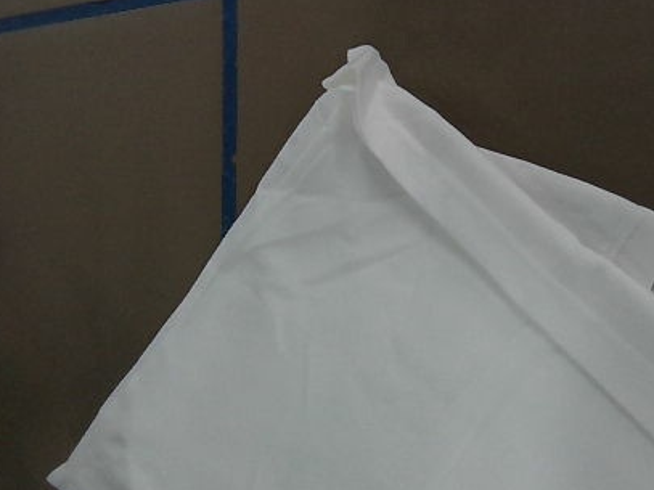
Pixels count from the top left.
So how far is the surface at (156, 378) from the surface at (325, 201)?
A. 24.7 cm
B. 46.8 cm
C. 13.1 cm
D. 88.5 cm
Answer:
C
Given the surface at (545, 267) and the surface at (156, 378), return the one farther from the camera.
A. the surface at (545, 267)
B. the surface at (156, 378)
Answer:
B
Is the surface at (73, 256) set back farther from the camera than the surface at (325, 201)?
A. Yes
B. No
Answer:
A
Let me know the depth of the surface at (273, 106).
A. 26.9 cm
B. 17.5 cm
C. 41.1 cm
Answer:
C
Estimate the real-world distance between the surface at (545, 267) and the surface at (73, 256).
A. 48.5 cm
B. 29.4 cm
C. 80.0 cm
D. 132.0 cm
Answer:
B
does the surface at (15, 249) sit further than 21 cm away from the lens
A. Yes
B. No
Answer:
A
